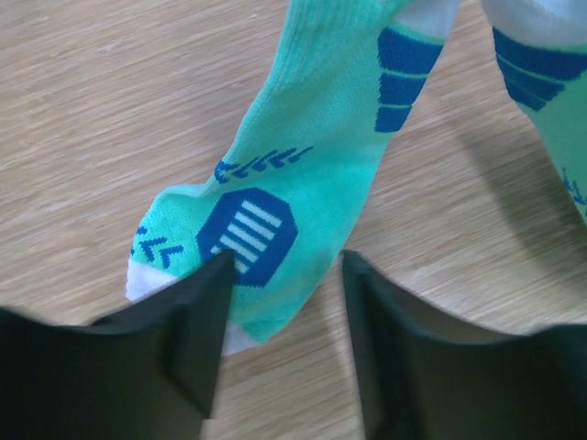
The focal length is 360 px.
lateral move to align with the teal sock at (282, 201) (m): left: 0.003
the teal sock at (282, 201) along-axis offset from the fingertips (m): 0.029
